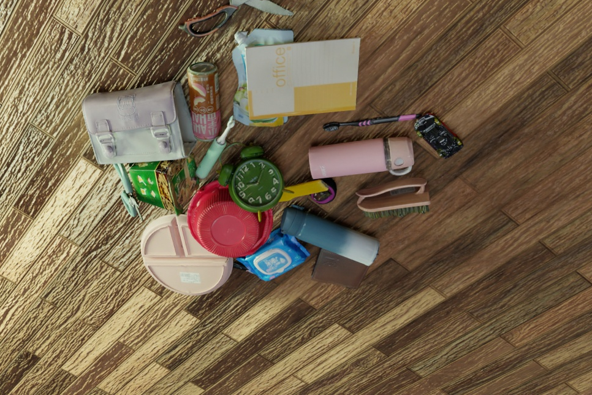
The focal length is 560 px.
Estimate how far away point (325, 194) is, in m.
1.156
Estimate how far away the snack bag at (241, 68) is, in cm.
104.9
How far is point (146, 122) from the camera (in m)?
1.060
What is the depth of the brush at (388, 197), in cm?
115.1
